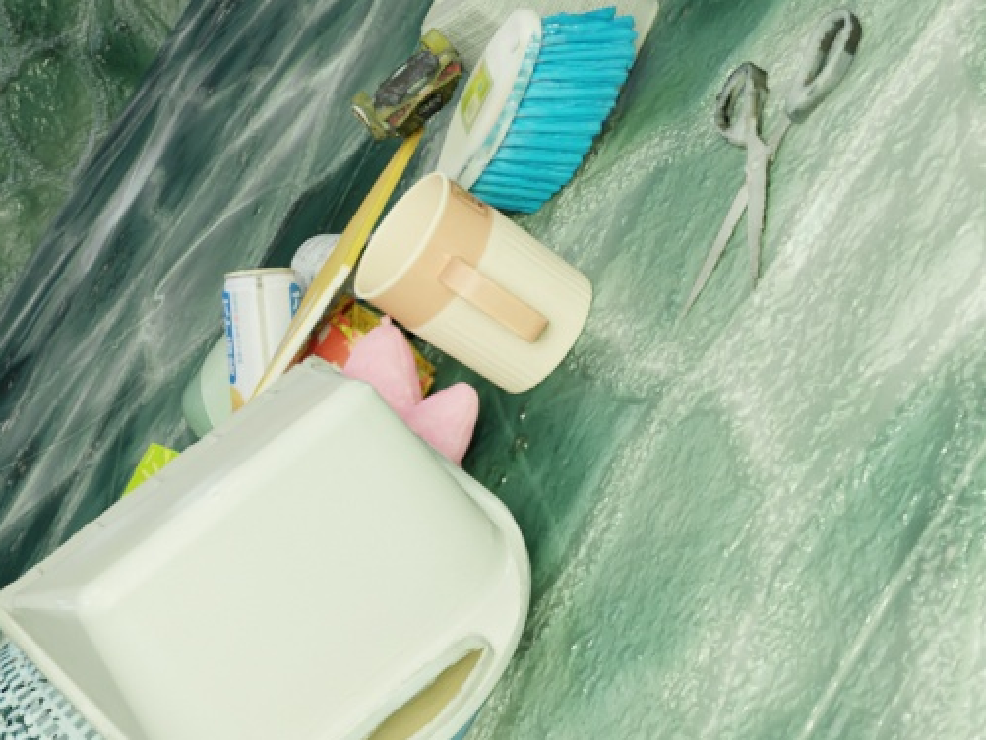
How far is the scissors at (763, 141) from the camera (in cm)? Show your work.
Edge pixels: (855, 14), (687, 307)
Actual span across the view ≈ 16.8 cm
Span in pixels = √((855 - 687)² + (307 - 14)²) = 338 px
Focal length ≈ 1810 px
Depth = focal length · actual span / span in pixels = 1810 · 16.8 / 338 = 90.0 cm
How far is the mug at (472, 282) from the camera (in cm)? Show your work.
Edge pixels: (379, 222), (572, 349)
Actual span across the view ≈ 12.5 cm
Span in pixels = √((572 - 379)² + (349 - 222)²) = 231 px
Depth = focal length · actual span / span in pixels = 1810 · 12.5 / 231 = 97.9 cm
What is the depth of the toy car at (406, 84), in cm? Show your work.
Edge pixels: (367, 130), (455, 50)
Actual span across the view ≈ 7.5 cm
Span in pixels = √((455 - 367)² + (130 - 50)²) = 119 px
Depth = focal length · actual span / span in pixels = 1810 · 7.5 / 119 = 114.1 cm
